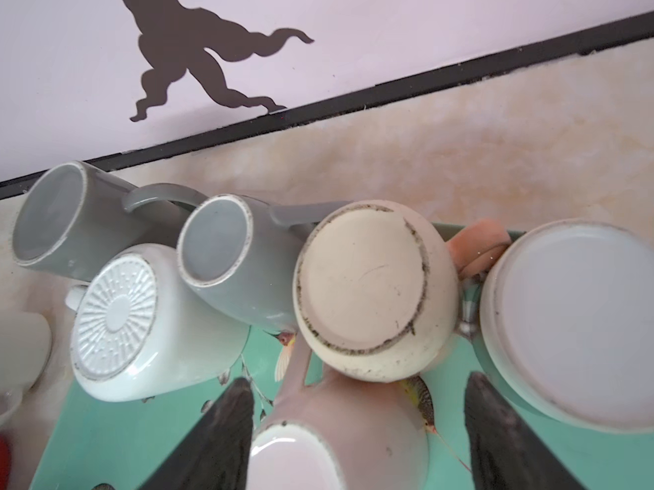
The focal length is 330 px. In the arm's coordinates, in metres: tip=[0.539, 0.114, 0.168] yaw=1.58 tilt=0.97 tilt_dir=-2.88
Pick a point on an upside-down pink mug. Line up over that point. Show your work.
Upside-down pink mug: pixel (358, 429)
Spot straight below the gripper: (436, 391)
Offset right in the picture ≈ -0.025 m
Offset up in the picture ≈ -0.014 m
Picture right, in the arm's axes = (cos(yaw), sin(yaw)) = (cos(1.58), sin(1.58)) = (-0.009, 1.000)
Picture up, in the arm's axes = (-sin(yaw), cos(yaw)) = (-1.000, -0.009)
Move = offset right · picture right + offset up · picture up = -0.025 · (-0.009, 1.000) + (-0.014) · (-1.000, -0.009) = (0.014, -0.025) m
Target = tip + move = (0.539, 0.114) + (0.014, -0.025) = (0.553, 0.089) m
Length of the move = √(0.014² + (-0.025)²) = 0.029 m
Lined up to begin with (within 0.02 m)? 0.029 ≥ 0.02, so no
